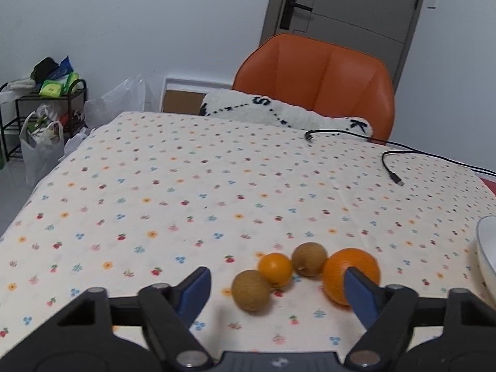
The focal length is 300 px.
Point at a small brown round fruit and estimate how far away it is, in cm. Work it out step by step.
Position in the image: (309, 256)
Edge pixels: (300, 275), (316, 243)
Span in the image = sqrt((316 - 300)^2 + (275 - 243)^2) = 36 px
Physical span: about 2.7 cm
Depth = focal length * physical span / span in the image = 300 * 2.7 / 36 = 22.5 cm
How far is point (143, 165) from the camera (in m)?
0.301
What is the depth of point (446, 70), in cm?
120.3
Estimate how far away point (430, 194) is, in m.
0.399
